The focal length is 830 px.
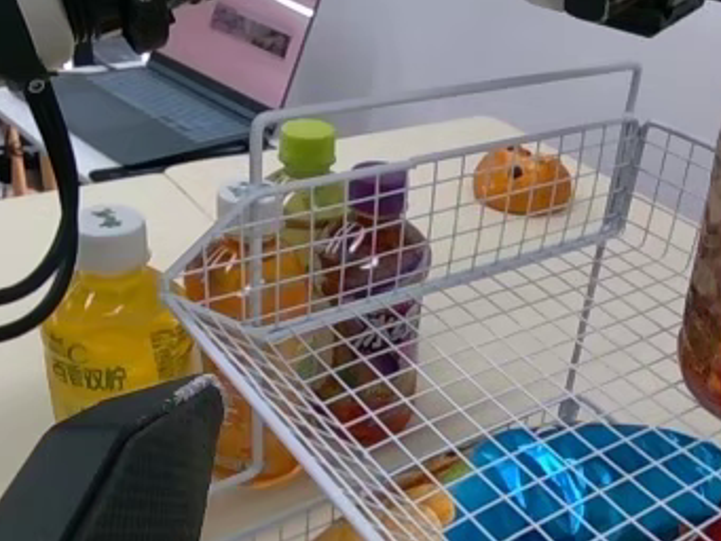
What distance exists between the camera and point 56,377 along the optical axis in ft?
1.171

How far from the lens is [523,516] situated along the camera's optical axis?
28.1 cm

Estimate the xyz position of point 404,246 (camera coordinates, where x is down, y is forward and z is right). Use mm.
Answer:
(-11, 405, 23)

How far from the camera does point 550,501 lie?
0.291 metres

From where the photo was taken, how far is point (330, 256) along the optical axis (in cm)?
40.1

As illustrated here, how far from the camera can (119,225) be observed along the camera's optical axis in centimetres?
33.7

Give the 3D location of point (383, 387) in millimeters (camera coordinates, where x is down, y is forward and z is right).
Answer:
(62, 431, 13)

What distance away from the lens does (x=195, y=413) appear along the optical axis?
0.092 metres

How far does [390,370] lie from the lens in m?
0.426

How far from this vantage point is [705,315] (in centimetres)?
23.6

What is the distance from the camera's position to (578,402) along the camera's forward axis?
401 mm
